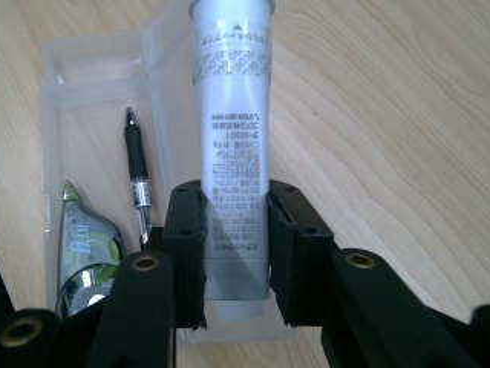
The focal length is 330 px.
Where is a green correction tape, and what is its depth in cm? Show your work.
Position in the image: (91, 256)
Edge pixels: (61, 248), (122, 252)
Size in pixels = √((122 − 61)² + (252 − 248)²) = 61 px
True size ≈ 3.5 cm
Distance = focal length × true size / size in pixels = 330 × 3.5 / 61 = 18.9 cm
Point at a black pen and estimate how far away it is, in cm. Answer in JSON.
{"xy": [140, 181], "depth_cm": 21.2}
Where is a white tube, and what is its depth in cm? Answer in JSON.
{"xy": [235, 226], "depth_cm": 9.4}
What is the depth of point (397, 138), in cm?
23.6
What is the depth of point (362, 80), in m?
0.252
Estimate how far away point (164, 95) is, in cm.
24.3
